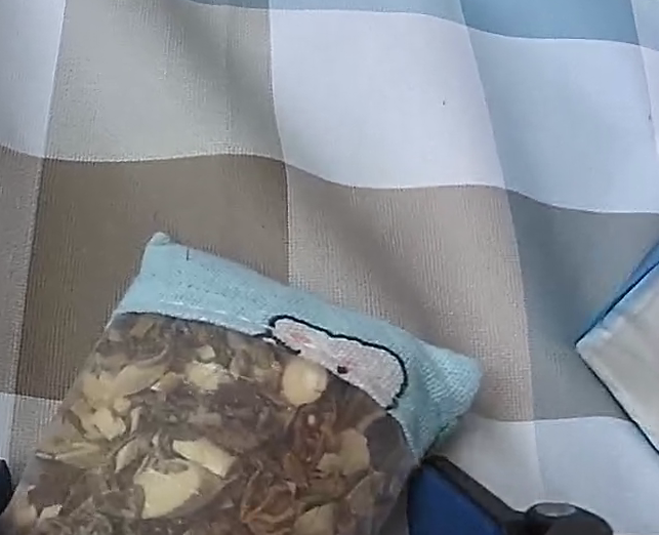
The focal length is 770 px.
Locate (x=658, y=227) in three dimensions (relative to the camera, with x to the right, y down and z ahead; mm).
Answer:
(99, -12, 214)

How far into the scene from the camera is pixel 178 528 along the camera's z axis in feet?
0.404

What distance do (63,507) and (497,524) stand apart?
0.074 meters

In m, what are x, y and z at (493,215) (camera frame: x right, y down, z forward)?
(0.043, -0.014, 0.197)

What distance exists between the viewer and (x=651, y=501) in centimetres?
17.2

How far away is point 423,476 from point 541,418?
4.8 centimetres

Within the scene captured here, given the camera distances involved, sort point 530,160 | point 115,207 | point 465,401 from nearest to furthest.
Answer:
1. point 465,401
2. point 115,207
3. point 530,160

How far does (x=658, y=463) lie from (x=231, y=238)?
0.120 metres

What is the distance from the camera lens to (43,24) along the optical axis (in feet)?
0.630

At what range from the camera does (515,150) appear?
8.37 inches

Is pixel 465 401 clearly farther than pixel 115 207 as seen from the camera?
No

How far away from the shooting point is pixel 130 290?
15.6 centimetres

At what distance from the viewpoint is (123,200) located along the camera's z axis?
0.177 metres

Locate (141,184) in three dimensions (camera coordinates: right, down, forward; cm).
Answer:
(-4.5, -2.0, 18.0)

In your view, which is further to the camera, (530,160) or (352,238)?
(530,160)

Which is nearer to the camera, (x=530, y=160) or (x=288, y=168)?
(x=288, y=168)

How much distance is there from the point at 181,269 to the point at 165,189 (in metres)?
0.030

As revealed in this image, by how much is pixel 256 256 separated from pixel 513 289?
0.065m

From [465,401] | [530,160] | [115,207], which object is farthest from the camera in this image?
[530,160]

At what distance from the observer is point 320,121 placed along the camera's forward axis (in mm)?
204

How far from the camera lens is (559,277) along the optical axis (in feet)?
0.641

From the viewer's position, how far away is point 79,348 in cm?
16.0

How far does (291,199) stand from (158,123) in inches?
1.55
